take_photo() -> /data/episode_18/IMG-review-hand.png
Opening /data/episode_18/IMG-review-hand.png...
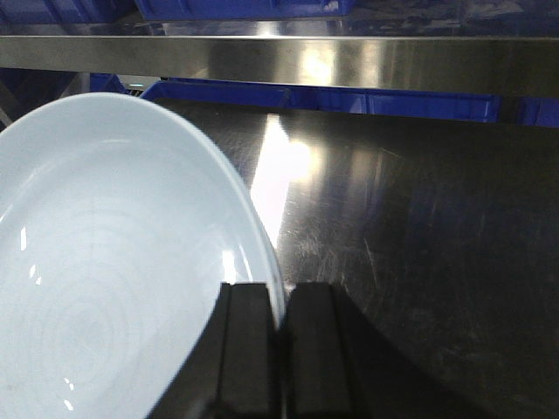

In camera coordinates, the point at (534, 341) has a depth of 28.8 centimeters.
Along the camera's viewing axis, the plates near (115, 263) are 16.4 centimeters out.
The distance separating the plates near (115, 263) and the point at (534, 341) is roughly 27.1 centimeters.
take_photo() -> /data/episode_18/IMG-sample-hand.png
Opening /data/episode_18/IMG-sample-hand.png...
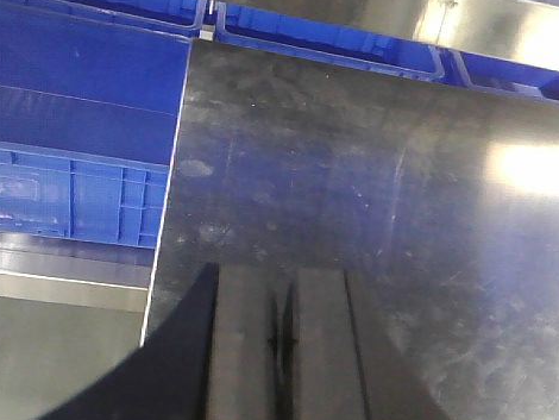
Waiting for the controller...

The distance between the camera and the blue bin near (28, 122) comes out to 92.0 centimeters.
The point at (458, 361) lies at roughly 35.5 centimeters from the camera.
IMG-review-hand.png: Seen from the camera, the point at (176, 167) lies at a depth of 15.2 centimeters.
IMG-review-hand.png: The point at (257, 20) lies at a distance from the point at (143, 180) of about 41.0 centimeters.
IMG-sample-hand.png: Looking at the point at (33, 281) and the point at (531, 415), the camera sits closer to the point at (531, 415).
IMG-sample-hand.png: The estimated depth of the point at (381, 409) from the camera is 8.0 centimeters.
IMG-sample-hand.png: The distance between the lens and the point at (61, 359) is 108.1 centimeters.
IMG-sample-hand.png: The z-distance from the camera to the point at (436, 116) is 51.5 centimeters.
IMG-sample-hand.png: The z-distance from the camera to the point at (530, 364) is 36.6 centimeters.
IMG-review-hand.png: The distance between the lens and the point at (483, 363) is 28.6 centimeters.
